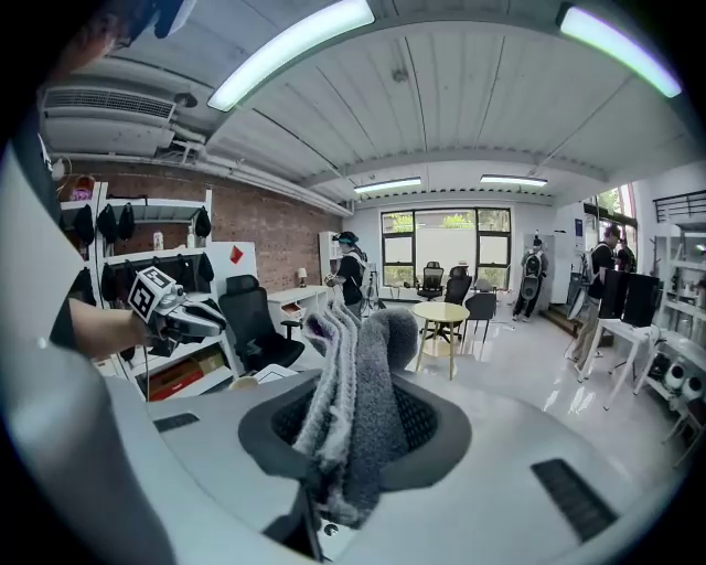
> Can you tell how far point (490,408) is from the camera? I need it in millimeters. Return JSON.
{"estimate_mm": 1106}
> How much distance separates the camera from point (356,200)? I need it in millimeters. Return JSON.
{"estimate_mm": 4517}
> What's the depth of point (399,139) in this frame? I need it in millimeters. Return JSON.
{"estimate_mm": 1929}
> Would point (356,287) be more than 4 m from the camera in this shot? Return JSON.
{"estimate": false}
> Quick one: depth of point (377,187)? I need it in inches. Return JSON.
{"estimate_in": 111.0}
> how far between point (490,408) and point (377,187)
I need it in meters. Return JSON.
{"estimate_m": 3.552}
